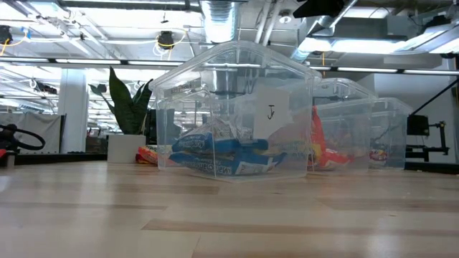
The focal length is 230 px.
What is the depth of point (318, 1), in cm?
43.7
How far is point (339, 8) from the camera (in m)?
0.448
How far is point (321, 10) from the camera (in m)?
0.437
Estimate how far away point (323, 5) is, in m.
0.437
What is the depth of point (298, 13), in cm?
44.1
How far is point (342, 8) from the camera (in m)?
0.448
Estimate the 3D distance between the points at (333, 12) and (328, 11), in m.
0.025
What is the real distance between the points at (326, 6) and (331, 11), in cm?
1.4
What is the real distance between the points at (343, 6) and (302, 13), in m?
0.082
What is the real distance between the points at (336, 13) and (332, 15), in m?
0.009
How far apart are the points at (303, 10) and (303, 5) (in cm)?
1.0
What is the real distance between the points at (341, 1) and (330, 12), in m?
0.030
